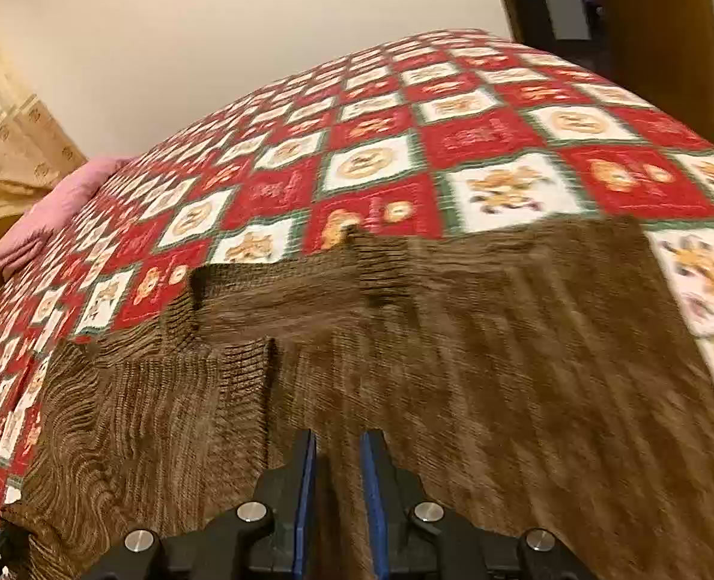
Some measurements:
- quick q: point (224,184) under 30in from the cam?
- yes
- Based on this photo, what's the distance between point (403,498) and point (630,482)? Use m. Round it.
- 0.07m
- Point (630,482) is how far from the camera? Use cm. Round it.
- 7cm
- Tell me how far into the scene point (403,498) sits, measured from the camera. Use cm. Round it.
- 8cm
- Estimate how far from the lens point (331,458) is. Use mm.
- 120mm
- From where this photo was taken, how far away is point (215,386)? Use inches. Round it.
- 6in
